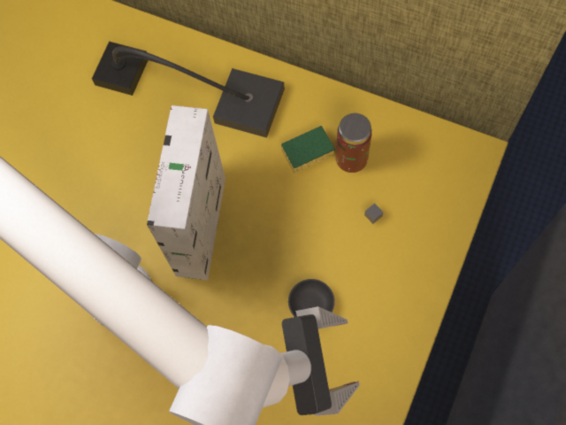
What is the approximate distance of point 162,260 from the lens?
1.447m

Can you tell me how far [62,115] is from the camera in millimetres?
1564

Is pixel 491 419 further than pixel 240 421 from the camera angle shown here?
Yes

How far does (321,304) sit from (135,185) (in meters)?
0.423

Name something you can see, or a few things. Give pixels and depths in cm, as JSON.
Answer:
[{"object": "block", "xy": [373, 213], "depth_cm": 144.0}, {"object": "bowl", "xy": [310, 296], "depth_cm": 140.8}]

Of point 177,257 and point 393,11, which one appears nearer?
point 177,257

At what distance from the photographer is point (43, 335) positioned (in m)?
1.404

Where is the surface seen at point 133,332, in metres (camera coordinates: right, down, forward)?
(-0.160, 0.129, 0.845)

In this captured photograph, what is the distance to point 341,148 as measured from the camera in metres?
1.414

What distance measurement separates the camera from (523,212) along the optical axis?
241.9cm

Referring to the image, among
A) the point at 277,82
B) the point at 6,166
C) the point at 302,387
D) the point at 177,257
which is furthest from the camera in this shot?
the point at 277,82

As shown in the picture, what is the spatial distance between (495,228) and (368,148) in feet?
3.640

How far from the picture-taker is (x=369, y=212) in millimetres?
1442

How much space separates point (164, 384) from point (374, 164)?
1.848ft

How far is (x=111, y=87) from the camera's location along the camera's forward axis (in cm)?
156.6

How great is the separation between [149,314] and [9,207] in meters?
0.196

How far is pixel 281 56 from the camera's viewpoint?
1.791 meters

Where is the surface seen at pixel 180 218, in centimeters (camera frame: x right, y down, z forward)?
(-15.4, 0.9, 118.2)
